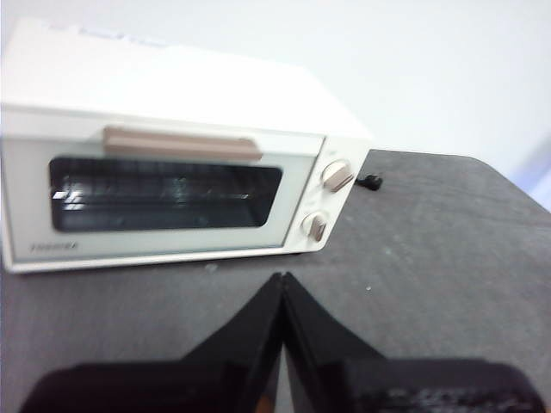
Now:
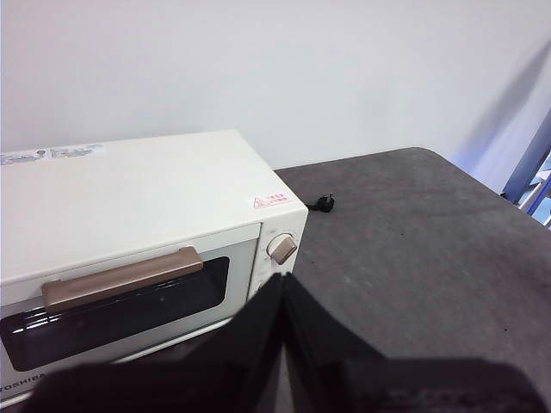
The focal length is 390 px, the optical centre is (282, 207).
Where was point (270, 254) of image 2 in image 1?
[324, 181]
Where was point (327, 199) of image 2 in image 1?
[376, 177]
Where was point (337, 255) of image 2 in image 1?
[380, 228]
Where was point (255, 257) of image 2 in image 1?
[308, 180]
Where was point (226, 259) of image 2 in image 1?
[279, 172]
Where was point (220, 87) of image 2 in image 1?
[291, 40]
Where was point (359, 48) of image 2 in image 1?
[435, 33]
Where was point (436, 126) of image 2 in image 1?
[496, 138]
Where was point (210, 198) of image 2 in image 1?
[275, 106]
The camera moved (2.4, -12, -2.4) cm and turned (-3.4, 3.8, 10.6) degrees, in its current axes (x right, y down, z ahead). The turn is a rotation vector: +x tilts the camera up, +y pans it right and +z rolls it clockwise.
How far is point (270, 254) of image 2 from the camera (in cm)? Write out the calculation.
In image 1: (324, 181)
Lens distortion: small
With the camera's turn undone = (324, 181) rotated by (3.4, -3.8, -10.6) degrees = (291, 153)
Parallax in y = 153 - 254 = -101 px
Pixels from centre = 153 - 207 = -54 px
Depth = (focal length * move down - pixels from centre * move ahead) / parallax = (390 * (-12) - (-54) * (-2.4)) / (-101) = (-4680 - 129.6) / (-101) = -4809.6 / (-101) = 47.6 cm
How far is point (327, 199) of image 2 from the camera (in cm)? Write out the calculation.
In image 1: (376, 177)
Lens distortion: small
With the camera's turn undone = (376, 177) rotated by (3.4, -3.8, -10.6) degrees = (341, 140)
Parallax in y = 140 - 199 = -59 px
Pixels from centre = 140 - 207 = -67 px
Depth = (focal length * move down - pixels from centre * move ahead) / parallax = (390 * (-12) - (-67) * (-2.4)) / (-59) = (-4680 - 160.8) / (-59) = -4840.8 / (-59) = 82.0 cm
